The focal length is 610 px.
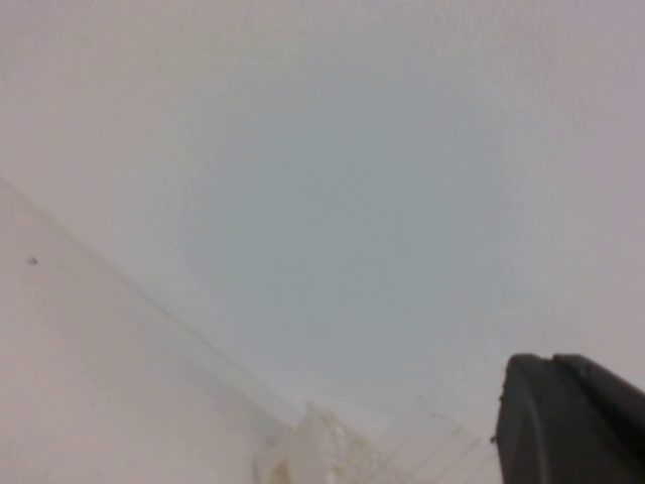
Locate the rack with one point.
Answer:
[317, 449]

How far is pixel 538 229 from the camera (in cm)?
48.3

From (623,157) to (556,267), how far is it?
9.8 centimetres

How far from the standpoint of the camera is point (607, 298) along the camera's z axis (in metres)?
0.512

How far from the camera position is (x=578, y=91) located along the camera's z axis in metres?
0.440

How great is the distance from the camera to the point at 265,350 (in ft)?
1.664

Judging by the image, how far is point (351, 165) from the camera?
45.0cm

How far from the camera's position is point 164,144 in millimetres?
428

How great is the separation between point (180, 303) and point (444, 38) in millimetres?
279

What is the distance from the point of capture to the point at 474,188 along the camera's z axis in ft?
1.523

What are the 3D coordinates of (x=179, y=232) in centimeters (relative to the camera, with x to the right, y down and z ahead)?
(-10.8, -1.2, 45.8)

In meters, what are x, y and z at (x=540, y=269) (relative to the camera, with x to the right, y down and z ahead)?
(0.175, 0.018, 0.499)

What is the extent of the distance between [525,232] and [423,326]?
0.371 ft

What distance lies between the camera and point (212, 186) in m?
0.444
